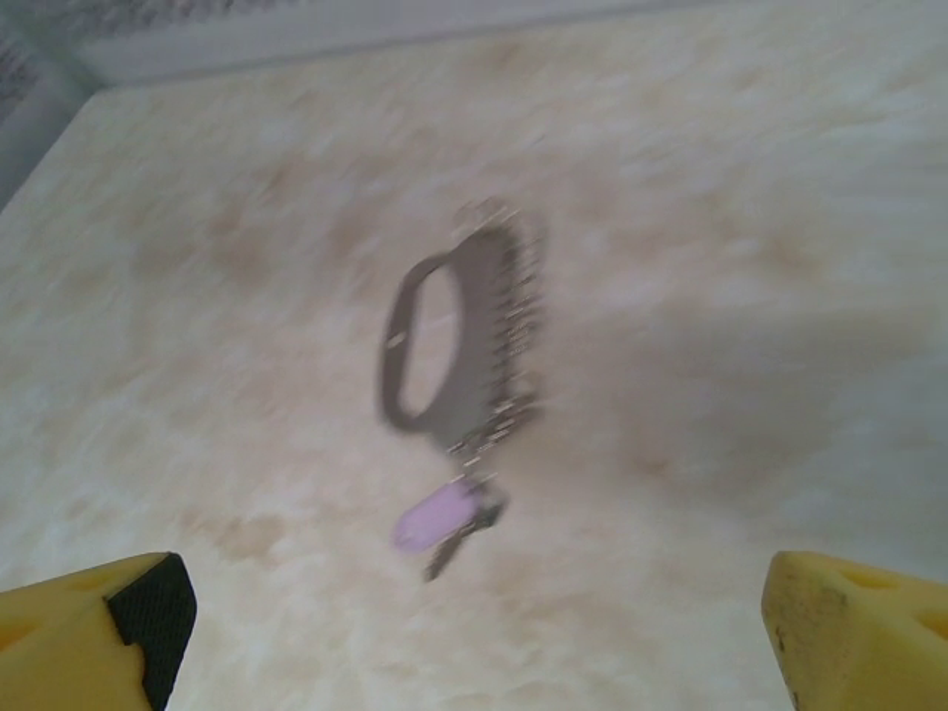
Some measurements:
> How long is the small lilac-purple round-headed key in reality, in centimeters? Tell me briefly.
4.6 centimetres or so.
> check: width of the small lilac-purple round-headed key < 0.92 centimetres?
No.
